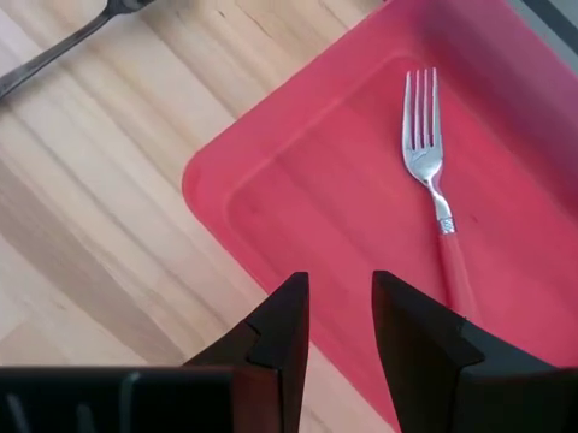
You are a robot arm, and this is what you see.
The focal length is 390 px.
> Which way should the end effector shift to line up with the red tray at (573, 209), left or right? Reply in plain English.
Pretty sure it's right.
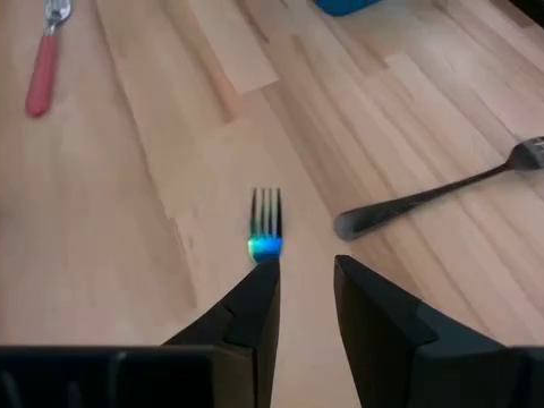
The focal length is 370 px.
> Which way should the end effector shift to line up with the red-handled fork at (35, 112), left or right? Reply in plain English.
Pretty sure it's left.
